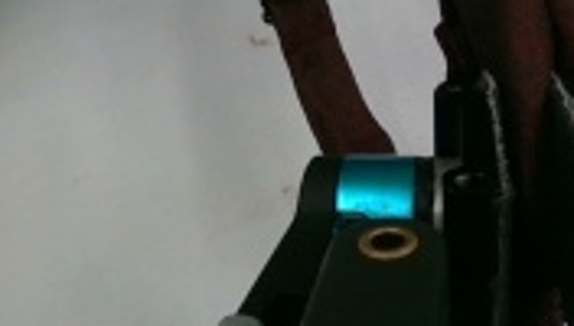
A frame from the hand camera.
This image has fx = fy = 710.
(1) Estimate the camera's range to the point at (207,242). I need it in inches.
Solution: 11.6 inches
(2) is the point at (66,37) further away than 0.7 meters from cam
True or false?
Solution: false
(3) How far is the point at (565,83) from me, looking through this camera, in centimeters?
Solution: 8.9 centimeters
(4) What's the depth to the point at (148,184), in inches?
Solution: 12.5 inches
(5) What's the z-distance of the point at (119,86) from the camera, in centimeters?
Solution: 35.3 centimeters
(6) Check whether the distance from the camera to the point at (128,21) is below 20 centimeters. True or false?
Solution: false
